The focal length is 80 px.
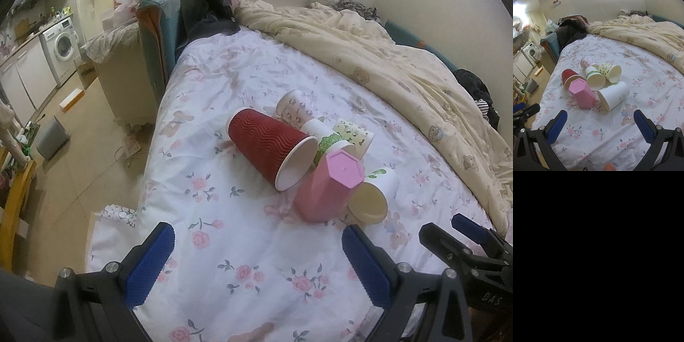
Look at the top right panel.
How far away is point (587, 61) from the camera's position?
345 mm

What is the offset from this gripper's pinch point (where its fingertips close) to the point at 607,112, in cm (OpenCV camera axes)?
(2.5, 4.5, 11.5)

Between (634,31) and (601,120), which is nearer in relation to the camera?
(601,120)

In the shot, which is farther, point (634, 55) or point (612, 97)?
point (634, 55)

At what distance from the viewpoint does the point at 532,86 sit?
115.8 cm

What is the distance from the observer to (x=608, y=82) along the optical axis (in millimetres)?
313

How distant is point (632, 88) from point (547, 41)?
621mm

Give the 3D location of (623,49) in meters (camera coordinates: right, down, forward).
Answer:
(0.154, -0.227, 0.454)

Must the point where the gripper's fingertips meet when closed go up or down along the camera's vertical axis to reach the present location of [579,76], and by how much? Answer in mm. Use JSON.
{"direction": "up", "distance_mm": 71}

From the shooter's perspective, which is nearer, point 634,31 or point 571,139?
point 571,139

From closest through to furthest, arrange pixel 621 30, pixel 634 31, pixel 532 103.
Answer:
pixel 634 31 < pixel 621 30 < pixel 532 103

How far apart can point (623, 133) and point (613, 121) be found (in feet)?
0.164

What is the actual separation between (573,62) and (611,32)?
40.1 cm

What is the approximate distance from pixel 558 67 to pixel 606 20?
1.295 meters

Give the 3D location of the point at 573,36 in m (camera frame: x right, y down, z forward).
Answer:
(-0.336, -0.652, 0.888)

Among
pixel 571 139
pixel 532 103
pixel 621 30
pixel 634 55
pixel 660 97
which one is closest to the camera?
pixel 571 139

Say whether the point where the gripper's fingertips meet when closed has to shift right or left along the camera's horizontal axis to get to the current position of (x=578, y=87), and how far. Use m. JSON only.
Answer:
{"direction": "left", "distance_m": 0.058}

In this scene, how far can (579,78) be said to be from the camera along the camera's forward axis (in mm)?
228

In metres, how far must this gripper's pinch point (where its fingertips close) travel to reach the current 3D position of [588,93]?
0.101

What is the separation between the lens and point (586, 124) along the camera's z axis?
0.230 meters

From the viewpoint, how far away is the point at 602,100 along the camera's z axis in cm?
23.3

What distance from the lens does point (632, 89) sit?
0.274 metres

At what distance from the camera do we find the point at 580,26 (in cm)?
93.6

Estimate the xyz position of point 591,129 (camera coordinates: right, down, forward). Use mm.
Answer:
(-22, 132, 215)

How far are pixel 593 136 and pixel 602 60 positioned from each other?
1.194 ft

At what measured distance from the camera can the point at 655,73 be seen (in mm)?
282

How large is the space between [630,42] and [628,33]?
6.9 centimetres
